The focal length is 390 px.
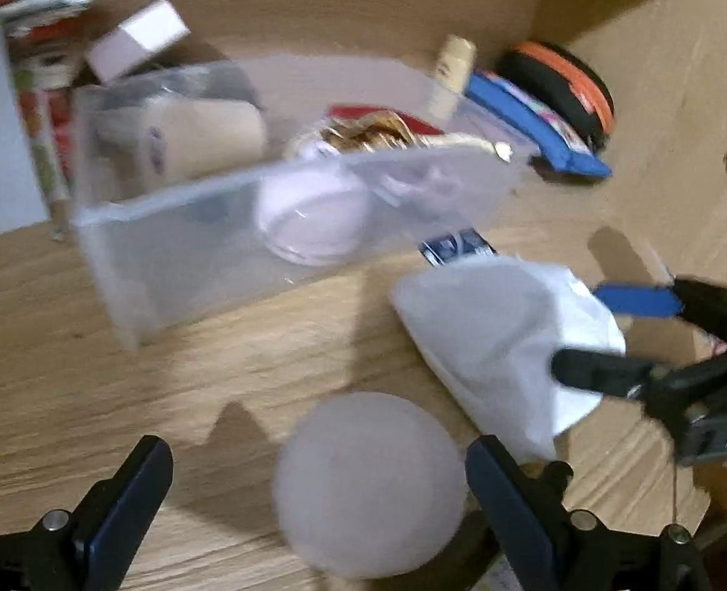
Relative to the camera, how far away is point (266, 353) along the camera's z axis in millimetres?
166

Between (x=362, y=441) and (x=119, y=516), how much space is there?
76 mm

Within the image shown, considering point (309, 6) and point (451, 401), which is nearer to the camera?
point (451, 401)

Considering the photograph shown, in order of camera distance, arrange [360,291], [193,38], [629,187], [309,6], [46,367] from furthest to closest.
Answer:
[629,187] > [309,6] > [193,38] > [360,291] > [46,367]

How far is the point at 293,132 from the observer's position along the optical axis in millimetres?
295

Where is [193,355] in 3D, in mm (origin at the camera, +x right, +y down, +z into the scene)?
(-75, 26, 157)

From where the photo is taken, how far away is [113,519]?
0.189ft

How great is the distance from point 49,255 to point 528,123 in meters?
0.41

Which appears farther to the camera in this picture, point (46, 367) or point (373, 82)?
point (373, 82)

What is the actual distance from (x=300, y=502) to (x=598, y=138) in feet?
1.43

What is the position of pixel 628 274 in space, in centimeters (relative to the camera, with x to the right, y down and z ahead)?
(24.4, -2.6, 29.3)

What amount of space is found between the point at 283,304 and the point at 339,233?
4.4cm

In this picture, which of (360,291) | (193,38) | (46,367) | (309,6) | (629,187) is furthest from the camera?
(629,187)

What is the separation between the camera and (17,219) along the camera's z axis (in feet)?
0.58

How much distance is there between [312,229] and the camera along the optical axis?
16.9 centimetres

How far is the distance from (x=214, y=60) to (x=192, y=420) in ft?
1.04

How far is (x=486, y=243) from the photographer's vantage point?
0.25 meters

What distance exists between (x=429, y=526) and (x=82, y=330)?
0.566 feet

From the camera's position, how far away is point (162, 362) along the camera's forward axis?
15.1 centimetres

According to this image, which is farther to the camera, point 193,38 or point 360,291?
point 193,38

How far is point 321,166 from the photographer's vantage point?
0.14m

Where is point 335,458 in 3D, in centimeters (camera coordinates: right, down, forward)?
(-0.8, 5.0, 11.1)

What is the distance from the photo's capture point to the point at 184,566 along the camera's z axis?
0.325 feet
